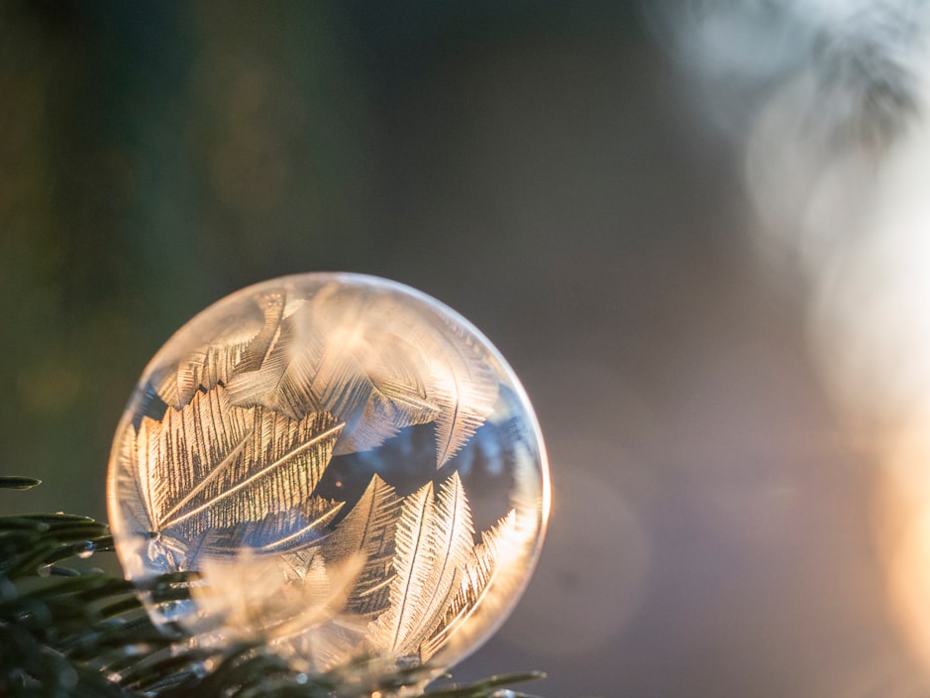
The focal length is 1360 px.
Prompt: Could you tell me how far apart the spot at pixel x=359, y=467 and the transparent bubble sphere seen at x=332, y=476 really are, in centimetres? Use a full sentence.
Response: The estimated distance from the transparent bubble sphere seen at x=332, y=476 to the spot at pixel x=359, y=467 is 0.3 cm.

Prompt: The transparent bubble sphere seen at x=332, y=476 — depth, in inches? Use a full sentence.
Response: The estimated depth of the transparent bubble sphere seen at x=332, y=476 from the camera is 5.5 in.

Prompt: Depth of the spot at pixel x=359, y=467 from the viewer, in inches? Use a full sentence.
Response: The z-distance from the camera to the spot at pixel x=359, y=467 is 5.5 in.

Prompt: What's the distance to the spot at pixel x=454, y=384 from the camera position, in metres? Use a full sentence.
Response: From the lens, the spot at pixel x=454, y=384 is about 0.147 m away.

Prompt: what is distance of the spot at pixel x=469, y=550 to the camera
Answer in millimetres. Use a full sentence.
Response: The distance between the lens and the spot at pixel x=469, y=550 is 142 mm.

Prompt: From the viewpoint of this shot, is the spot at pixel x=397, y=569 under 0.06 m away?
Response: No.

